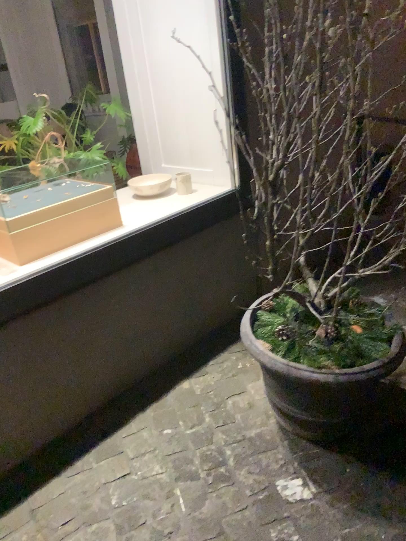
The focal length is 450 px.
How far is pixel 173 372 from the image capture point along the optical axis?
2.05 meters

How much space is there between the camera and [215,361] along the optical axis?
6.88 feet

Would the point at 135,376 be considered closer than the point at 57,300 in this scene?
No

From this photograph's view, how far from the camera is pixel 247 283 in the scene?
243 centimetres

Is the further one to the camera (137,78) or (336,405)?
(137,78)

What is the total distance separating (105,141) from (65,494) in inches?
83.9

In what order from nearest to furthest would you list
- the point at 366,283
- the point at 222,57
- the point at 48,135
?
the point at 366,283
the point at 222,57
the point at 48,135

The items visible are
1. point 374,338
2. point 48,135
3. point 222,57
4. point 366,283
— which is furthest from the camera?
point 48,135

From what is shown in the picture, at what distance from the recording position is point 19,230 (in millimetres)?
1685

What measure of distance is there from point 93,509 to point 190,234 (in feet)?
3.69

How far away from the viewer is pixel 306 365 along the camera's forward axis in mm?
1440

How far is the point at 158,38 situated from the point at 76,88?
1.72ft

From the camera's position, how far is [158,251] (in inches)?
75.3

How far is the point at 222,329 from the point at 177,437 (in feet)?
2.40

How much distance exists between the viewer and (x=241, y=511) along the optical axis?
1.42 m

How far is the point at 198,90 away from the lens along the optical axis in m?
2.29

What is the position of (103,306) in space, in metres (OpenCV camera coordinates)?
(-0.38, 0.16, 1.77)

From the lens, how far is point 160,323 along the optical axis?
6.62ft

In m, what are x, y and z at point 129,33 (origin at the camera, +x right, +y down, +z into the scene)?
(-0.40, -1.27, 2.48)

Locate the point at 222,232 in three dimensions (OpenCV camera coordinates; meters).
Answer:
(0.10, -0.16, 2.19)

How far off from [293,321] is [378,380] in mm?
333

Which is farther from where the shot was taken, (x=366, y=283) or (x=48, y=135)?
(x=48, y=135)

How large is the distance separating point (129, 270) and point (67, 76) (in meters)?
1.04
